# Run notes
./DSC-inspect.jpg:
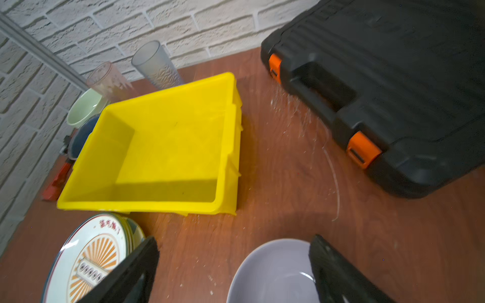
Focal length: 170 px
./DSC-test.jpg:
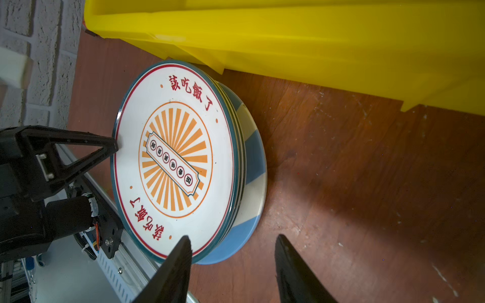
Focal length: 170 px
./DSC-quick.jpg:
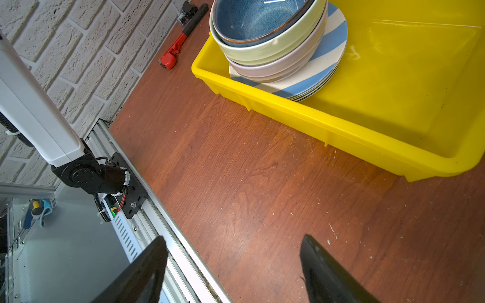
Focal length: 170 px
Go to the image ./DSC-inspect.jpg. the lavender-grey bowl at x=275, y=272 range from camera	239 mm
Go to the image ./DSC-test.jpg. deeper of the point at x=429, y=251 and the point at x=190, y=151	The point at x=190, y=151
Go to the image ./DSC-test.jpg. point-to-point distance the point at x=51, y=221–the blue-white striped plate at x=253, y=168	348 mm
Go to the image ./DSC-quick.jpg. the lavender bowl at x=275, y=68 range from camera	233 mm
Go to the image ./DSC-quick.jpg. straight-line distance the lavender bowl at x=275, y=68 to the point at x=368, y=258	258 mm
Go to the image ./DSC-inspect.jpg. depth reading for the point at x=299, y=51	315 mm
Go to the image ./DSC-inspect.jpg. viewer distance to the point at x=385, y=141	202 mm
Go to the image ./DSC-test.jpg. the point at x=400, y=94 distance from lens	109 mm
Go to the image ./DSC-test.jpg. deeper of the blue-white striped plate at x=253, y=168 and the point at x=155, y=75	The point at x=155, y=75
